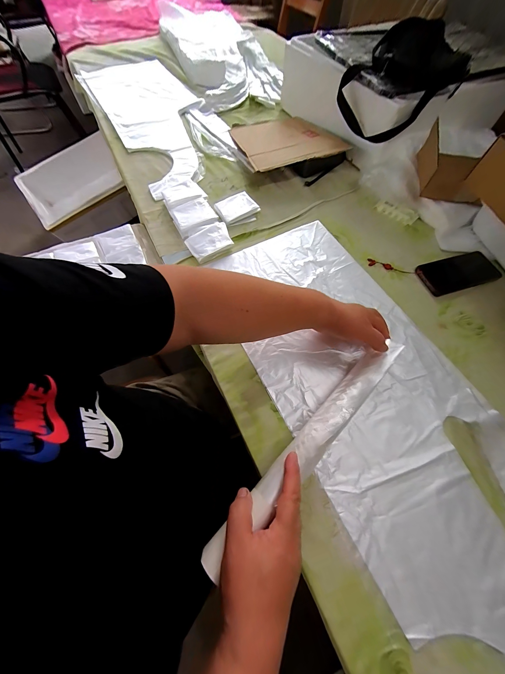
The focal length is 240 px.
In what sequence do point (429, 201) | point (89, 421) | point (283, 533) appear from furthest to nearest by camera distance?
point (429, 201) → point (283, 533) → point (89, 421)

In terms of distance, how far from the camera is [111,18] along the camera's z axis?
1.280 meters

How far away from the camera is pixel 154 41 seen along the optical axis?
110.4 cm

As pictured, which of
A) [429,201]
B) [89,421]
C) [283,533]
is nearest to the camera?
[89,421]

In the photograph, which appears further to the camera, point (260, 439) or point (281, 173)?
point (281, 173)

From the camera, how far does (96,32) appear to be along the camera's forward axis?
111.3 centimetres

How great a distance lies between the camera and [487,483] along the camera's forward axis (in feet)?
1.100

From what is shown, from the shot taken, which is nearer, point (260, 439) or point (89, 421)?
point (89, 421)

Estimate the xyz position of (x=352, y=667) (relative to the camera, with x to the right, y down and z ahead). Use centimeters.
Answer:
(10.9, 36.0, 26.1)

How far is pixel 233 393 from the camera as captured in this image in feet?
1.289

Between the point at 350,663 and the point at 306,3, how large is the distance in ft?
8.037

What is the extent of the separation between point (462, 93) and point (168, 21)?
122.5cm

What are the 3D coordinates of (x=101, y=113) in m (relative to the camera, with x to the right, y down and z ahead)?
(-0.502, -0.740, 0.793)

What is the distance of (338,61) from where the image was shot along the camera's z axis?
60.2 cm

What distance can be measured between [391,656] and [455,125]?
1.006 meters

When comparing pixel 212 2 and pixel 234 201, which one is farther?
pixel 212 2

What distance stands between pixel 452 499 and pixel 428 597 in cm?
11.7

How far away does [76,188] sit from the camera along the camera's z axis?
1.361 meters

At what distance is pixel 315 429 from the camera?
0.322 meters

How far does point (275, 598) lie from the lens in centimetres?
21.5

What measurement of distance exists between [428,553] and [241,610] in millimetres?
258

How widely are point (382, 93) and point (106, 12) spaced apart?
179.4 cm

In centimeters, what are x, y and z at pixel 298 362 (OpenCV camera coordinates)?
(8.1, 4.5, 42.1)
